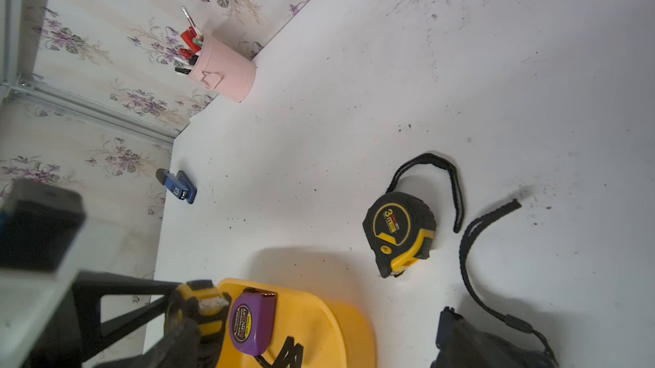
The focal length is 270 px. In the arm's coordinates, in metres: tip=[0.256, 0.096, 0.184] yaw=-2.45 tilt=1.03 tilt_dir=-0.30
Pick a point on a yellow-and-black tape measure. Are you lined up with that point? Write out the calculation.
Yellow-and-black tape measure: pixel (400, 225)
Spot straight below the gripper: (471, 306)
Gap right in the picture ≈ -0.038 m
Gap up in the picture ≈ 0.062 m
Picture right, in the arm's axes = (cos(yaw), sin(yaw)) = (cos(-2.45), sin(-2.45)) = (-0.770, -0.638)
Picture up, in the arm's axes = (-sin(yaw), cos(yaw)) = (0.638, -0.770)
Move = gap right × picture right + gap up × picture up = -0.038 × (-0.770, -0.638) + 0.062 × (0.638, -0.770) = (0.069, -0.023) m
New position = tip + move = (0.256, 0.096) + (0.069, -0.023) = (0.325, 0.073) m
Length of the move = √(0.069² + (-0.023)²) = 0.073 m
Lined up (within 0.02 m)? 0.073 ≥ 0.02, so no
